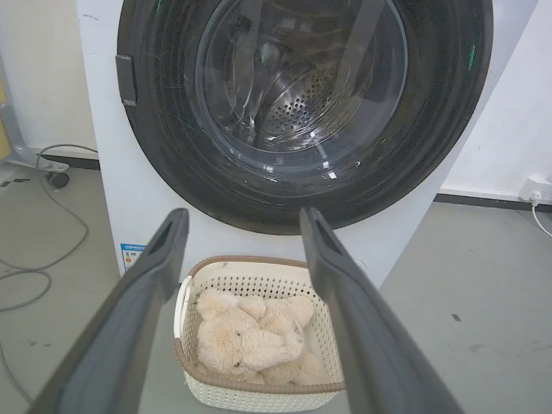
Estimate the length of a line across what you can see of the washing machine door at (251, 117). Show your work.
True size ≈ 49.9 cm
Opposite edges: (127, 117), (470, 117)
Size in pixels = 470 - 127 = 343 px
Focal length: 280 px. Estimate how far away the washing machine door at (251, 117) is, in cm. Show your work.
Distance = focal length * true size / size in pixels = 280 * 49.9 / 343 = 40.7 cm
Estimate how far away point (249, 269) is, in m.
0.586
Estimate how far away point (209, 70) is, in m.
0.422
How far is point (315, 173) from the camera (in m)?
0.512
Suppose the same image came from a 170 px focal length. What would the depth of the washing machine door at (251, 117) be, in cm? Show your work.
Distance = focal length * true size / size in pixels = 170 * 49.9 / 343 = 24.7 cm
